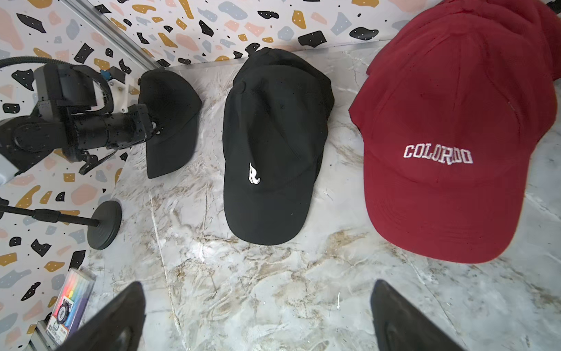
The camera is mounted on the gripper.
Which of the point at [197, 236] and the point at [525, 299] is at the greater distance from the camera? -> point at [197, 236]
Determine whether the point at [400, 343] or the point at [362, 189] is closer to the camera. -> point at [400, 343]
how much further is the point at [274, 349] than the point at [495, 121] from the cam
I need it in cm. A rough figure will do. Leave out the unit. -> 9
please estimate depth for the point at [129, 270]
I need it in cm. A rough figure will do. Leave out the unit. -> 49
